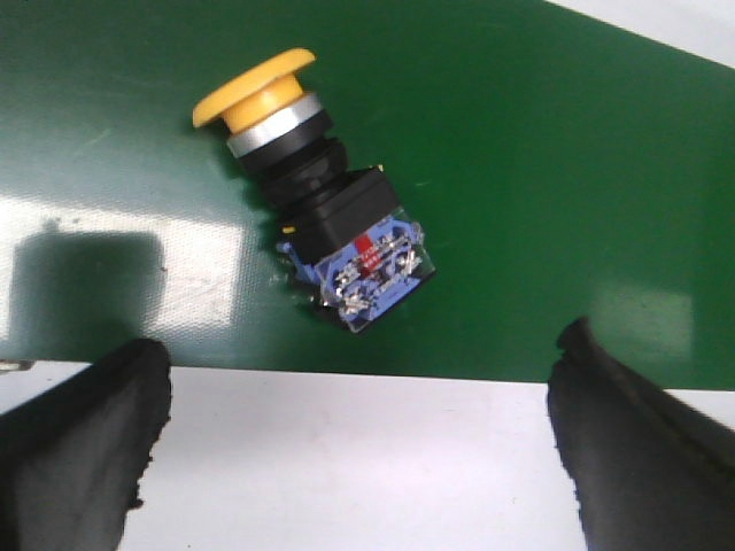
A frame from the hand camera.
Operator: Distance of pixel (49, 144) from the lens? Answer in millimeters.
Robot: Depth: 157 millimeters.
Operator: Distance from pixel (663, 290) to pixel (106, 59)? Answer in millimeters.
Robot: I'd say 233 millimeters.
Operator: Of pixel (379, 421) and pixel (200, 76), which one is farther from the camera?
Robot: Pixel (379, 421) is deeper.
Operator: What's the depth to pixel (106, 59)? Answer in millimeters.
Robot: Somewhere near 162 millimeters.
